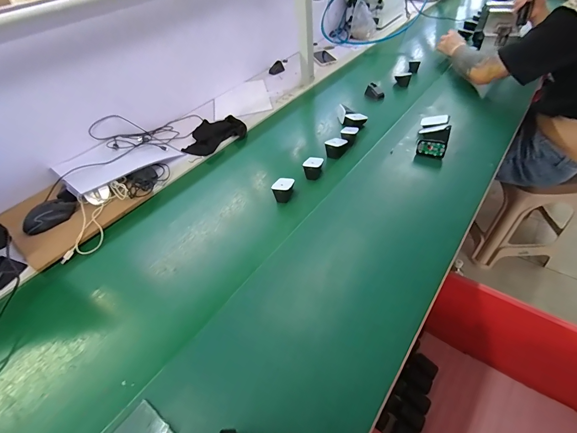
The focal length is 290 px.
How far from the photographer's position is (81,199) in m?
0.755

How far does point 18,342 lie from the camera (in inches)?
21.29

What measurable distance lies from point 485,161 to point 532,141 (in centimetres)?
40.6

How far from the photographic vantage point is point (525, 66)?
2.835 feet

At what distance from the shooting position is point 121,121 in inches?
37.43

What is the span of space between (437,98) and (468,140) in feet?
0.874

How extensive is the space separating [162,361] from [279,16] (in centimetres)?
134.3

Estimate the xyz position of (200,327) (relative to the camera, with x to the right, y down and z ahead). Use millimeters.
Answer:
(-188, 237, 633)

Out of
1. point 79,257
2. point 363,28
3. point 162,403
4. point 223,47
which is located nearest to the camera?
point 162,403

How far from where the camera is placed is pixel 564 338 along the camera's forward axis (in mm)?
646

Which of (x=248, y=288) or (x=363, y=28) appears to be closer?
(x=248, y=288)

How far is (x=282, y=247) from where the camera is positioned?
2.354 feet

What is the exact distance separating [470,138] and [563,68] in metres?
0.350

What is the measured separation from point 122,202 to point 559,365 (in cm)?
111.9

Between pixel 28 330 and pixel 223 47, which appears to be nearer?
pixel 28 330

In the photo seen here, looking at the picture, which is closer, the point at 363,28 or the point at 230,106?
the point at 230,106

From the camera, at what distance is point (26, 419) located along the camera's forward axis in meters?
0.448

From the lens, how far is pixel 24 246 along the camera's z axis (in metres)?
0.709

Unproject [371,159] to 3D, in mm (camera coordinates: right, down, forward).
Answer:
(223, -152, 793)

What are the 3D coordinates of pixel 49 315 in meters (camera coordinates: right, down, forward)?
(-0.469, 0.193, 0.577)

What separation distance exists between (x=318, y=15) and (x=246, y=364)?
1.525 meters

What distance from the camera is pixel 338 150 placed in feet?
2.650

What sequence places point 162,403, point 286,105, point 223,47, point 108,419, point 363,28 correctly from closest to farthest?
point 108,419 → point 162,403 → point 286,105 → point 223,47 → point 363,28
